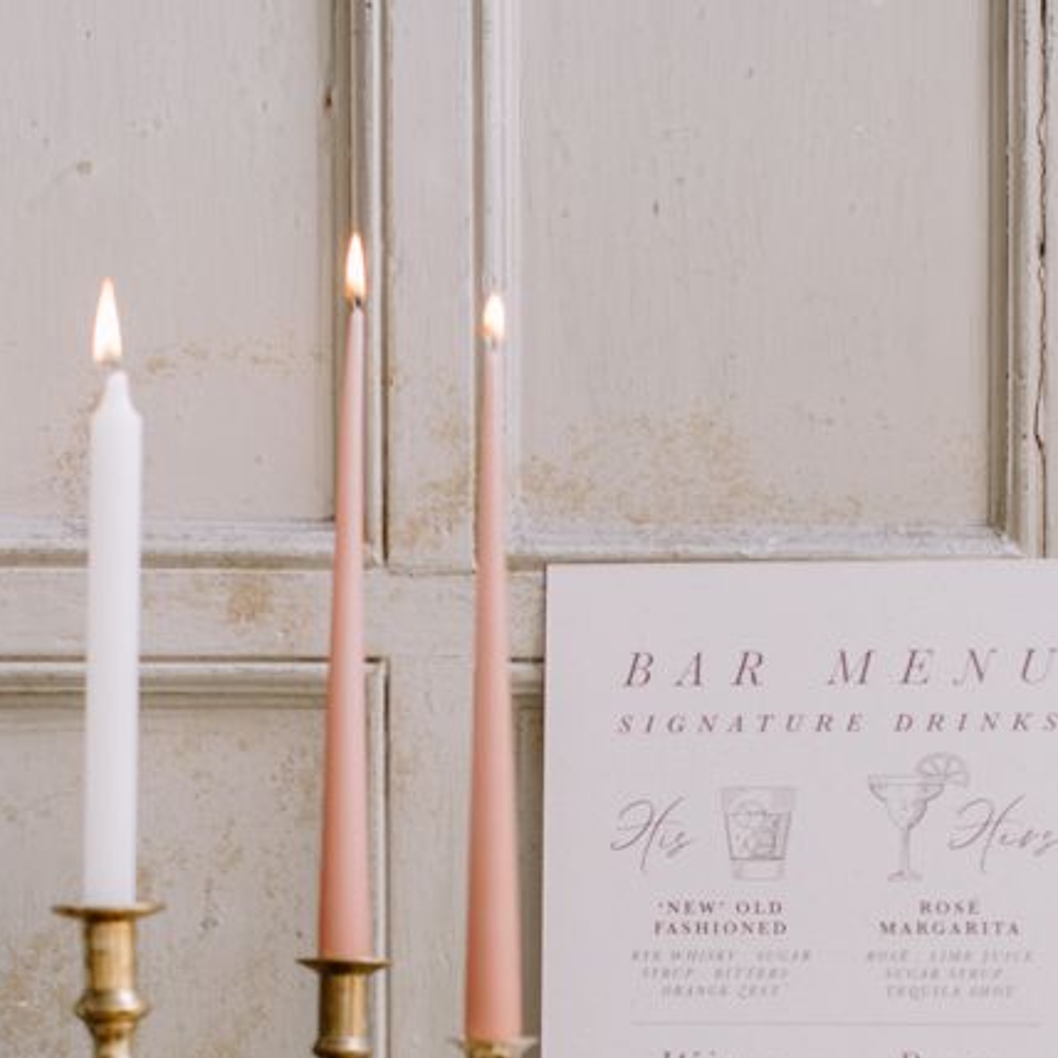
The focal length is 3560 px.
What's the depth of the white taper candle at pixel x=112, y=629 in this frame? 1.49 meters
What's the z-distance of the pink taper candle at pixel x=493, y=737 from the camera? 1.48 meters
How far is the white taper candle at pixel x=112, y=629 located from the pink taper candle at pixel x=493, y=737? 0.17 meters
